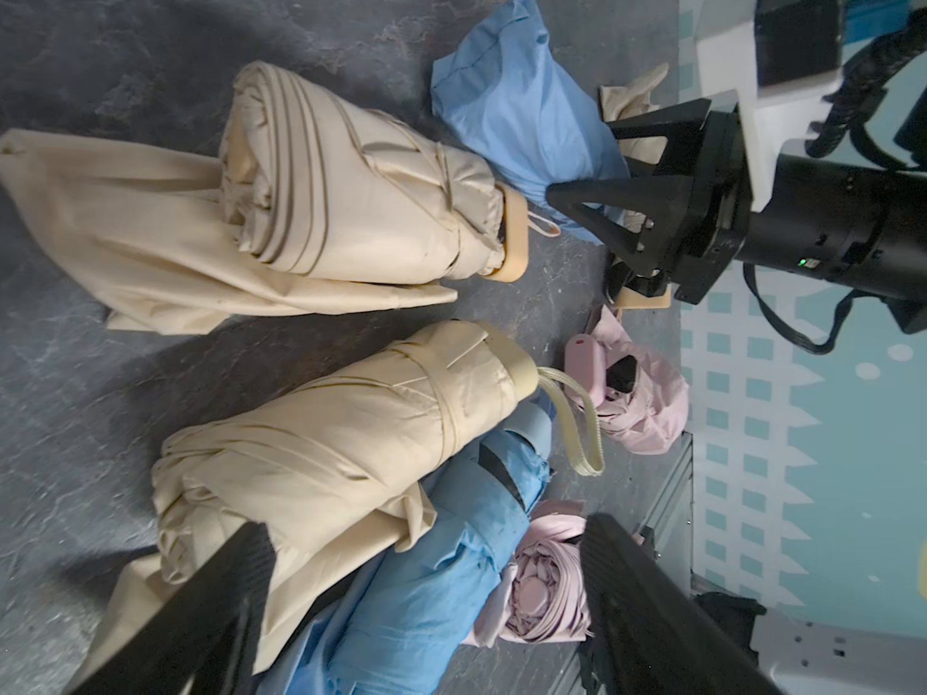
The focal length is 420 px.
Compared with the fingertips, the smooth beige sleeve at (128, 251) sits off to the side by 9.1 cm to the left.
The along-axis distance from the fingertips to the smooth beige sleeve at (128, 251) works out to 6.2 cm.
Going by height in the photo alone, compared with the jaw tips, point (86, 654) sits lower.
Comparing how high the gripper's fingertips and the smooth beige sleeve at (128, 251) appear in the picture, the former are lower.
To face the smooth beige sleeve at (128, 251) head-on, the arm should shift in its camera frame up.
